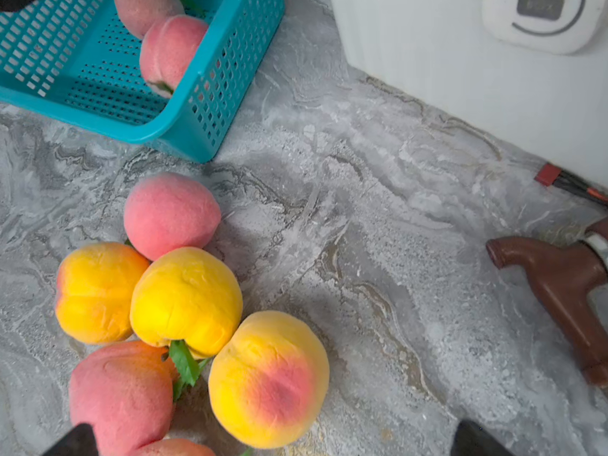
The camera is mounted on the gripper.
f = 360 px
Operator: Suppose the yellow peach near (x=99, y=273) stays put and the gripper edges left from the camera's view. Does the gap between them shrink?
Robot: yes
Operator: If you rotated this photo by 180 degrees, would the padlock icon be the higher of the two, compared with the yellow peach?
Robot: no
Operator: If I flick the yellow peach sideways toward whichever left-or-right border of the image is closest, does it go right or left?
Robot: left
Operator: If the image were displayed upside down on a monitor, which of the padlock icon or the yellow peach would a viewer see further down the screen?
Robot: the padlock icon
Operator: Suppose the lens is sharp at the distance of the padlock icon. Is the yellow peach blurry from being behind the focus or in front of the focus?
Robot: behind the focus
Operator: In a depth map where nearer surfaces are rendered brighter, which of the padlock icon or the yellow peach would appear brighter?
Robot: the padlock icon
